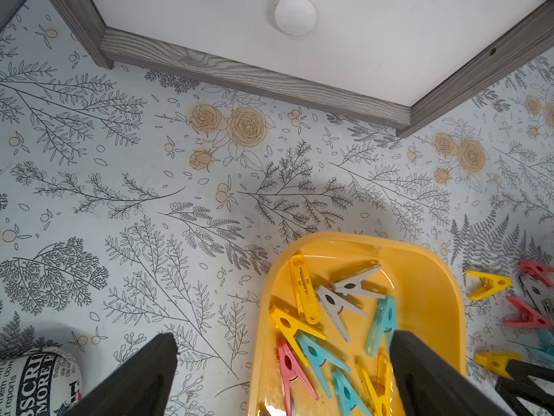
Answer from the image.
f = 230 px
To get my fingers lined up with the newsprint-patterned roll at [7, 385], which way and how far do I move sideways? (Unit: inches) Just the number. Use signs: + is right.
-6.7
How far should the end effector advance along its axis to be level with the newsprint-patterned roll at [7, 385]? (Unit: inches) Just the number.
0.9
Which way in the onboard image, up or down, gets the tool pointing at the newsprint-patterned roll at [7, 385]?
down
